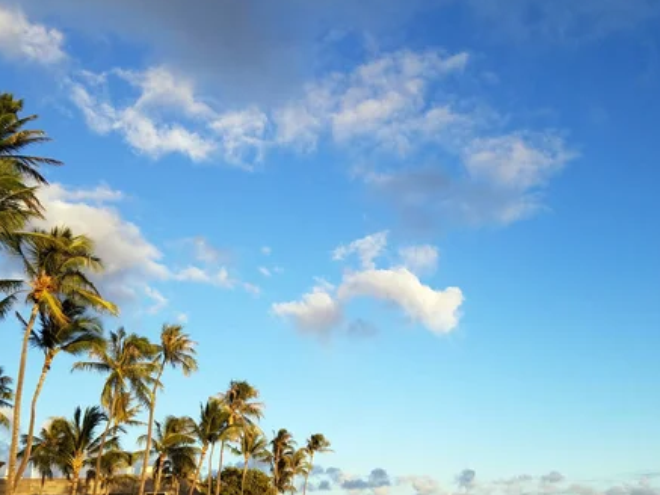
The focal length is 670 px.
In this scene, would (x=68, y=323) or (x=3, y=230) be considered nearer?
(x=3, y=230)

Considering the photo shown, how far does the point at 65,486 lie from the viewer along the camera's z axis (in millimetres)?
68524

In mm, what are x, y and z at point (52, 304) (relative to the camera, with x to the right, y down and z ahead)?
(-9909, 2048, 24217)

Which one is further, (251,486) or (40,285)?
(251,486)

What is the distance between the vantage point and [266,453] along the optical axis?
7134 centimetres

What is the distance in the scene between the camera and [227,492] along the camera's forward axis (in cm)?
6715

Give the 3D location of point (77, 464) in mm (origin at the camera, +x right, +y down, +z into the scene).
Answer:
(-14688, 12664, 38987)

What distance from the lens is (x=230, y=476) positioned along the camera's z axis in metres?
69.1

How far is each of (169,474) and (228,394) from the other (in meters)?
14.2

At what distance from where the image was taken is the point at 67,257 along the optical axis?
26745 mm

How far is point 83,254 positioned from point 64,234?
114cm

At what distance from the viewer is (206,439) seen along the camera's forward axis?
46.6m

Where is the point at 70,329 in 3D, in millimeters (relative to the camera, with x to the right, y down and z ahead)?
(-10930, 3497, 28489)

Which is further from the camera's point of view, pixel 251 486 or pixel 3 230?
pixel 251 486

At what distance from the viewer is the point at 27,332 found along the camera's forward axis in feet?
86.5

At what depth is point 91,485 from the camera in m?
68.4

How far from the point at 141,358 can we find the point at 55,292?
1359 centimetres

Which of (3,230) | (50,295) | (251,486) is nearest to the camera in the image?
(3,230)

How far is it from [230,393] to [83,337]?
2835cm

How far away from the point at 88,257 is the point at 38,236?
5.09m

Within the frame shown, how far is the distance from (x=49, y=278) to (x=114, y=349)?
13.0m

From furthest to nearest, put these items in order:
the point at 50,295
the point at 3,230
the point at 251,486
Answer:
the point at 251,486, the point at 50,295, the point at 3,230

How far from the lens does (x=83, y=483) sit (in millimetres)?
70276
